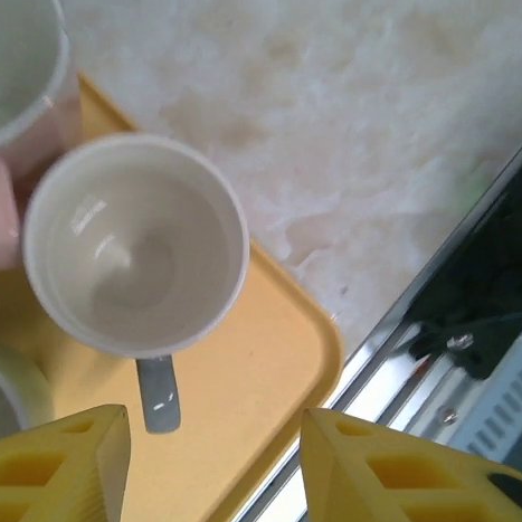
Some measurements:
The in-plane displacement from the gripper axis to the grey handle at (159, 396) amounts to 0.021 meters to the left and 0.047 meters down.
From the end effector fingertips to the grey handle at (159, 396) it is 0.079 meters.
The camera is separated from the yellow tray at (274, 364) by 0.266 meters.
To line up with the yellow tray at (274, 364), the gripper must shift right.
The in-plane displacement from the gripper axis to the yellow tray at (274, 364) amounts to 0.036 meters to the right and 0.097 meters down.
